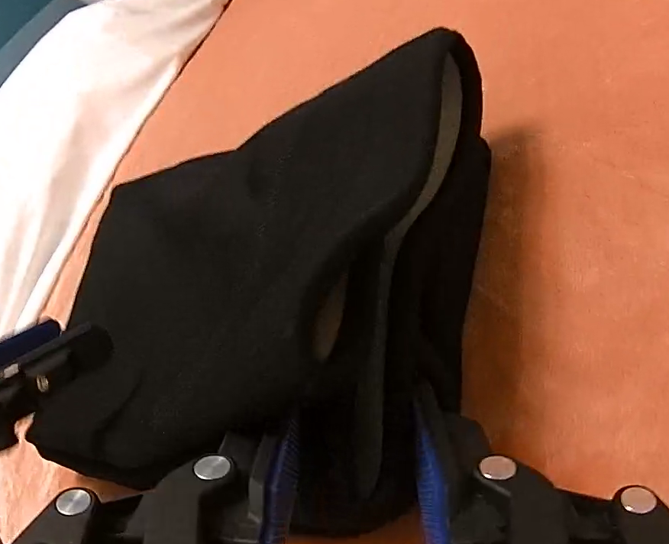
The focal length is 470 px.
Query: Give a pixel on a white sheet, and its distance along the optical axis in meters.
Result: 53,126, 0.874 meters
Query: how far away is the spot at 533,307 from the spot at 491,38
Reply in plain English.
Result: About 0.191 meters, straight-line.
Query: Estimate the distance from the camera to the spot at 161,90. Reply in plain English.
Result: About 0.999 meters from the camera.
